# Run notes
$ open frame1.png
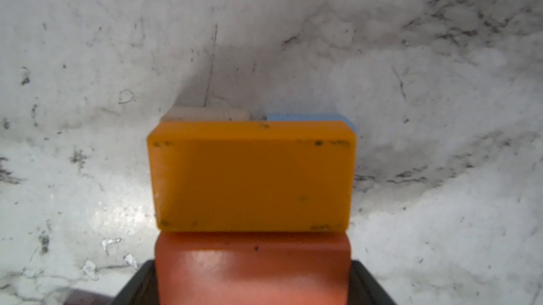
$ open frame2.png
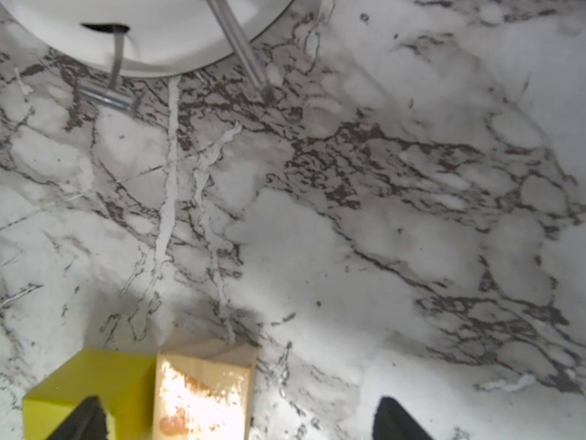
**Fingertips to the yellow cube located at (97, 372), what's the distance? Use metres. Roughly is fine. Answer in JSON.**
{"answer_m": 0.05}

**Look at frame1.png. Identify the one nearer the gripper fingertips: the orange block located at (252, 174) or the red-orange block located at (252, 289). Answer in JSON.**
{"answer": "red-orange block"}

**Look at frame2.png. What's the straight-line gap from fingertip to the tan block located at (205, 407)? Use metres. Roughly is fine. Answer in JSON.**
{"answer_m": 0.02}

